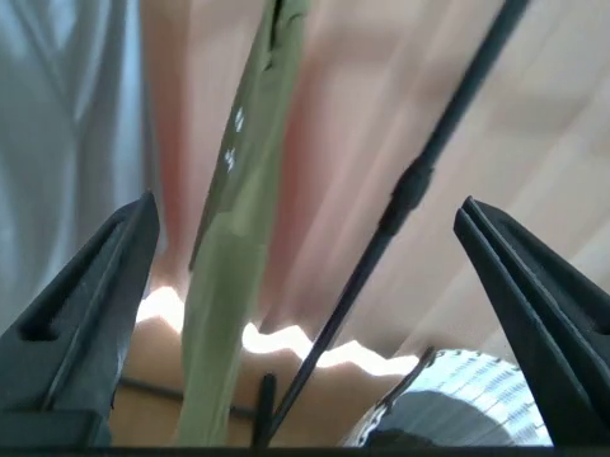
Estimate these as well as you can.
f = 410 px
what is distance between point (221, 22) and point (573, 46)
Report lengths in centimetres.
~48.7 cm
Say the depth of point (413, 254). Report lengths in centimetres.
~92.2 cm
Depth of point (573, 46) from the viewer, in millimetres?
~590 mm
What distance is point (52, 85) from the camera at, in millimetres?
~408 mm
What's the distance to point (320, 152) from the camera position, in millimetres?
~712 mm
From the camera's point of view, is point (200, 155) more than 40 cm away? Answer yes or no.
yes
